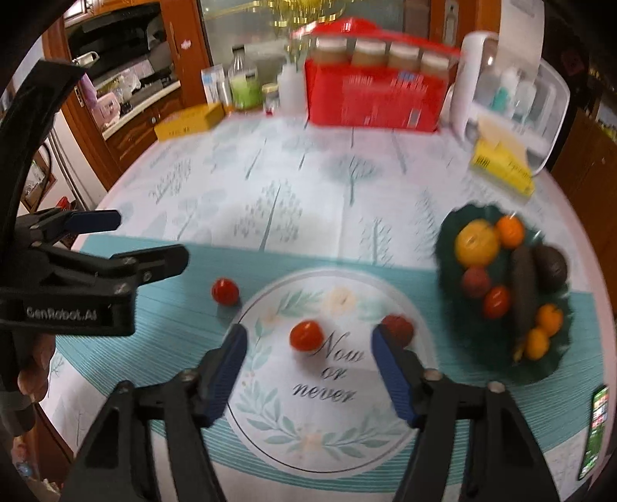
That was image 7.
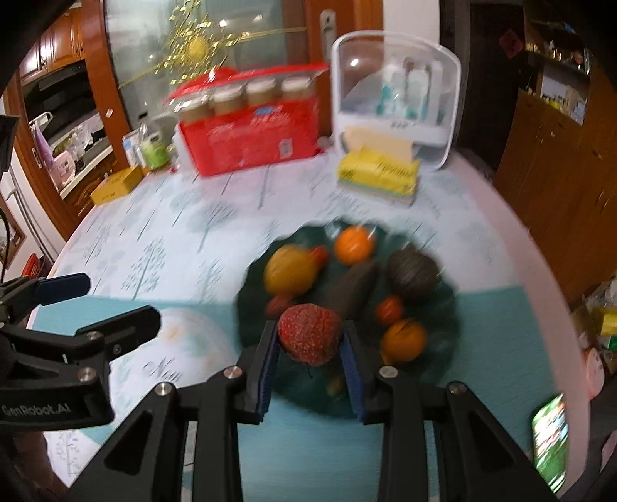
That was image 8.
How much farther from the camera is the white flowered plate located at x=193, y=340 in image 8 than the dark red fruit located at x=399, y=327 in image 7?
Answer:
6 cm
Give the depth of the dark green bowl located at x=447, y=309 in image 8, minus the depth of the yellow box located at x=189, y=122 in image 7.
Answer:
-23 cm
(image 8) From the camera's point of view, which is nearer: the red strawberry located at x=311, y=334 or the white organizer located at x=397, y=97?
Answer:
The red strawberry
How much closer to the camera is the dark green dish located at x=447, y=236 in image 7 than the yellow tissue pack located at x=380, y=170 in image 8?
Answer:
11 cm
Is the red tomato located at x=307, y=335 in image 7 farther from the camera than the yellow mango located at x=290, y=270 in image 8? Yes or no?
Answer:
No
